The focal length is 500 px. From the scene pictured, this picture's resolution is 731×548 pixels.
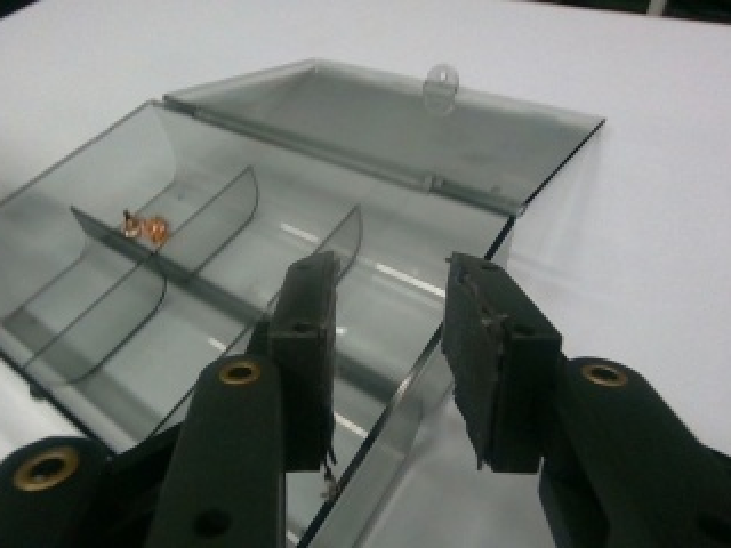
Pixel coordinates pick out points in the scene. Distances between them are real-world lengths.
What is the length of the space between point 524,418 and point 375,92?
263 millimetres

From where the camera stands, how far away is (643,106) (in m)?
0.27

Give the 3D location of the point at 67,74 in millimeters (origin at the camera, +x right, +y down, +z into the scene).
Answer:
(-229, -154, 367)

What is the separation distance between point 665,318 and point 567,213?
60 millimetres

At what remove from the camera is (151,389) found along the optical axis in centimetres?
18.0

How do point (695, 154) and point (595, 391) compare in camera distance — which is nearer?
point (595, 391)

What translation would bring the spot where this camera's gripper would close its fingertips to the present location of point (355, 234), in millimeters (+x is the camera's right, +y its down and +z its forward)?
(-8, -25, 88)

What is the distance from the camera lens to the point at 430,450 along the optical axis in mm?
157

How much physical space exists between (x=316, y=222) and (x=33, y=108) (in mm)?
260

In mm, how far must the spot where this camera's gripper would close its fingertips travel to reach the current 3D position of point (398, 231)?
86

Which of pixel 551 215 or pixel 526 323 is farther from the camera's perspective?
pixel 551 215

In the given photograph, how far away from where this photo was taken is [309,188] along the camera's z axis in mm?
209

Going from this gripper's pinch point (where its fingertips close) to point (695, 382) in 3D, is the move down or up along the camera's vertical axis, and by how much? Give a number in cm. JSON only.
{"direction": "down", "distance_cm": 2.7}

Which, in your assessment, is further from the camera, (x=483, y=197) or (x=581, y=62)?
(x=581, y=62)

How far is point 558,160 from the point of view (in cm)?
24.5

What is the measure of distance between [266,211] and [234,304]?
70 millimetres

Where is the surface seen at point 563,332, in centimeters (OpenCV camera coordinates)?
(7.1, 2.1, 18.3)

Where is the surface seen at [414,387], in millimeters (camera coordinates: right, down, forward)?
(12, 29, 128)

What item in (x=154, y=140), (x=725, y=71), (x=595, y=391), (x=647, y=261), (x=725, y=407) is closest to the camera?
(x=595, y=391)

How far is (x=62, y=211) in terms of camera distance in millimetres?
214

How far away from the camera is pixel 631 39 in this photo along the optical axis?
31.2cm

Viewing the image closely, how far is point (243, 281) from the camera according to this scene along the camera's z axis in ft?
0.69

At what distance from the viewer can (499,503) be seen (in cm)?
14.6

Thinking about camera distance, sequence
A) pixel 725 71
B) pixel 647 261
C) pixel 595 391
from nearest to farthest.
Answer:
pixel 595 391 → pixel 647 261 → pixel 725 71

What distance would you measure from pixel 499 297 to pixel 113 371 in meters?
0.16

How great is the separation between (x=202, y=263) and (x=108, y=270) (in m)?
0.04

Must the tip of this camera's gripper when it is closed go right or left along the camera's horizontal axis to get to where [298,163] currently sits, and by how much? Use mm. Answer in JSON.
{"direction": "left", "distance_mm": 31}
